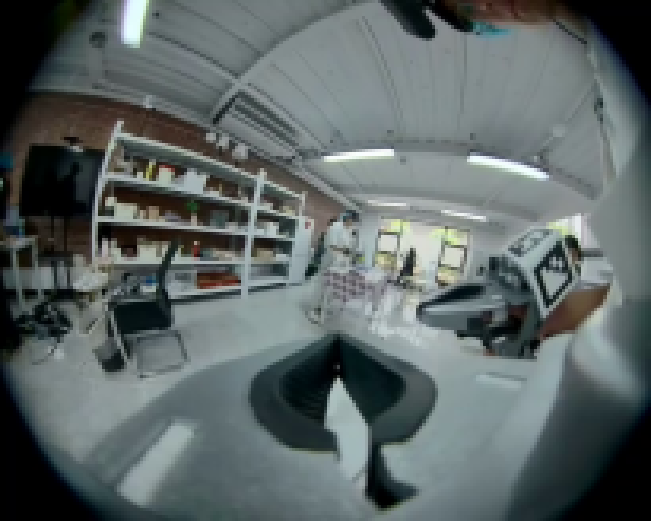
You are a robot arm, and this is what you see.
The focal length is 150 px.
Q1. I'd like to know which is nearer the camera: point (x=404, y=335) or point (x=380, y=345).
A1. point (x=380, y=345)

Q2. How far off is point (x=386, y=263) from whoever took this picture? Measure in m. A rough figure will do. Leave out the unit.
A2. 5.8

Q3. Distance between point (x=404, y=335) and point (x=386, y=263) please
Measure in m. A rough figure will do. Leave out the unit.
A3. 4.0

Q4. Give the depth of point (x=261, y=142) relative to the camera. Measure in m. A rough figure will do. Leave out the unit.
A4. 2.2

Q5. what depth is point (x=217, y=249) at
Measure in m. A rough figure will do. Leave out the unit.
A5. 2.4

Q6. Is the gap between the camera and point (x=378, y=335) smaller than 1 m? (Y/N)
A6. N

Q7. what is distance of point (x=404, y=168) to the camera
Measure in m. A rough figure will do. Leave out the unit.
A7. 2.8

